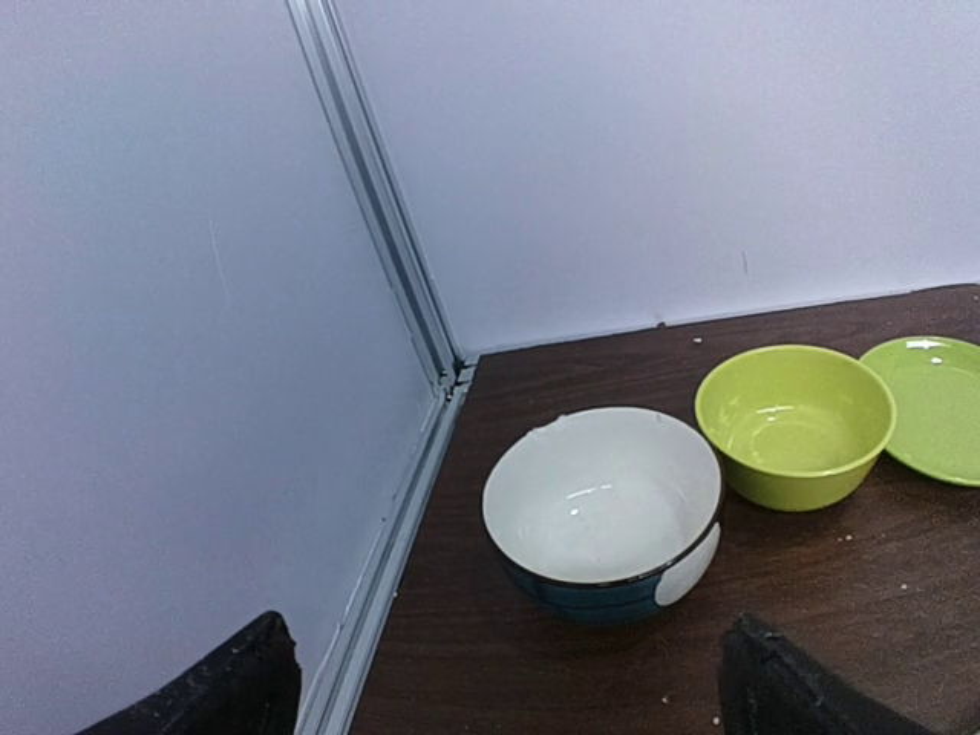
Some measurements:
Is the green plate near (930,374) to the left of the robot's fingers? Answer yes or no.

No.

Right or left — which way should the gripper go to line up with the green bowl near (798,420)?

Right.

